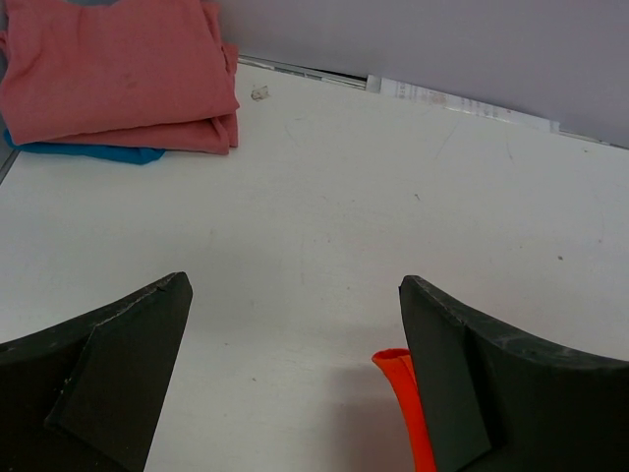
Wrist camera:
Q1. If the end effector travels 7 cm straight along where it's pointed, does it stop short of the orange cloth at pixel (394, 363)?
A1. No

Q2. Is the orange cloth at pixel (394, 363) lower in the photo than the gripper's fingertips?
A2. Yes

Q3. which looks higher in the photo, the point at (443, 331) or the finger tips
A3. The finger tips

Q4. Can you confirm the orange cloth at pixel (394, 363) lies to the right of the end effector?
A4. Yes

